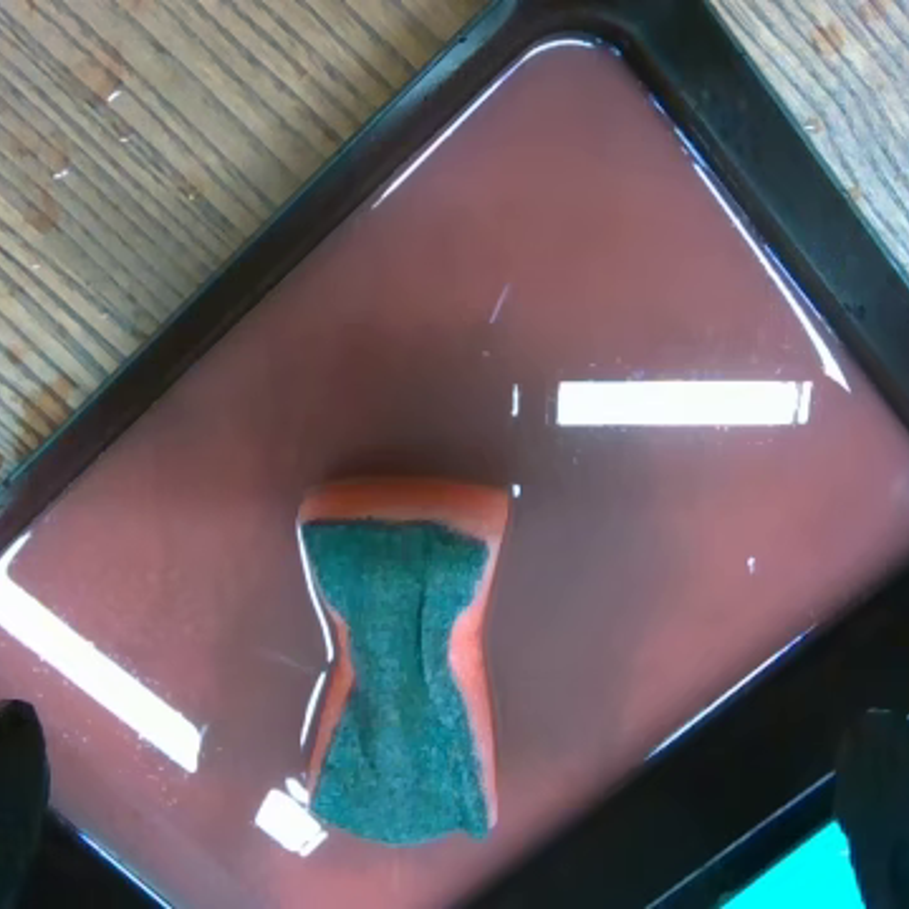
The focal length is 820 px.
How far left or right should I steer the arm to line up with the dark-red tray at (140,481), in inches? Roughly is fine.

Left 3 in.

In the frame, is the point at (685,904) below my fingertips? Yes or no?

Yes.

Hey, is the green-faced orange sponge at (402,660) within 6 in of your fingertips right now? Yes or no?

Yes.

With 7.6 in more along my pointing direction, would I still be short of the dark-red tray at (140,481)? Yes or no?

No.

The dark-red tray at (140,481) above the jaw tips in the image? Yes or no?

Yes.

